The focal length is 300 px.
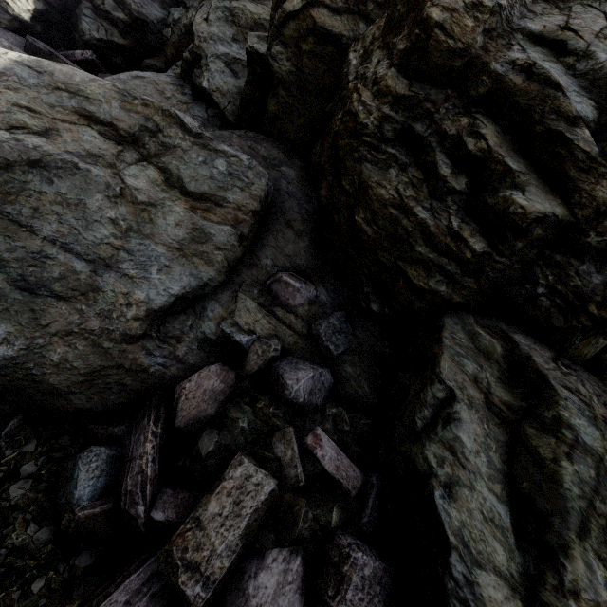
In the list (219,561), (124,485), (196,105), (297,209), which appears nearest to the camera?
(219,561)

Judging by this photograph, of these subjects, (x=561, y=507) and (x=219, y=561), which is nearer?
(x=561, y=507)

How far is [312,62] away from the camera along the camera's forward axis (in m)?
4.97

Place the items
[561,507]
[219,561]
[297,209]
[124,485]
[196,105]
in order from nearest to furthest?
1. [561,507]
2. [219,561]
3. [124,485]
4. [297,209]
5. [196,105]

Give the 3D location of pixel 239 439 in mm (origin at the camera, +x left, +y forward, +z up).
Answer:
(677, 3209, -1439)

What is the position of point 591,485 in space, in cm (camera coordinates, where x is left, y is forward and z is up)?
(-200, 211, -126)

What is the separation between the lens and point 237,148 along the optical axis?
5.48m

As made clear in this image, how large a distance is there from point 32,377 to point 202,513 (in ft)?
7.29

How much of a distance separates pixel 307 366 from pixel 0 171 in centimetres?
368

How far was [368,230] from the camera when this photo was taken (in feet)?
11.8

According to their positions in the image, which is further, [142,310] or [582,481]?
[142,310]

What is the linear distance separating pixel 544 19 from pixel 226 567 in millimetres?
5837

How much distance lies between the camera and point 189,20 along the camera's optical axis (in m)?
8.37

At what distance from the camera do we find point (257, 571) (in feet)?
8.39

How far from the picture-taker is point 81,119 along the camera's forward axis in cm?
327

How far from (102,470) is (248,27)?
9.28 meters

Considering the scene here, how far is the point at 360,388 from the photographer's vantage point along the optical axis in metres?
3.84

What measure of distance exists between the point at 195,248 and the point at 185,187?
2.55 feet

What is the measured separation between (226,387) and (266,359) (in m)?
0.55

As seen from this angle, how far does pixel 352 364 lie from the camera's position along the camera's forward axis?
155 inches

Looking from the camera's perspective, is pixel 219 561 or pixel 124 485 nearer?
pixel 219 561

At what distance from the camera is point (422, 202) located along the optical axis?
130 inches

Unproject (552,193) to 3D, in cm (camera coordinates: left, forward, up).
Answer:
(-238, 291, 106)
